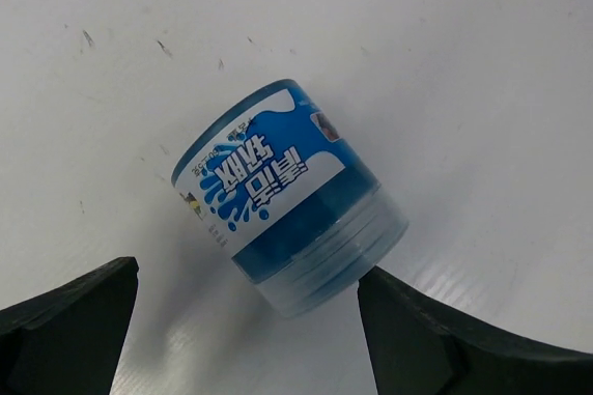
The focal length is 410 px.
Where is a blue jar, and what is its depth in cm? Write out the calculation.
Pixel: (285, 196)
Edge pixels: (221, 117), (354, 280)
Size in the image = √((354 − 221)² + (280 − 117)²) = 210 px
Real size ≈ 6.8 cm
Distance from the camera = focal length × real size ÷ size in the image = 410 × 6.8 ÷ 210 = 13.3 cm
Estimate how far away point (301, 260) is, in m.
0.126
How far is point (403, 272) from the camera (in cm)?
19.8
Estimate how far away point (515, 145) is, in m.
0.210
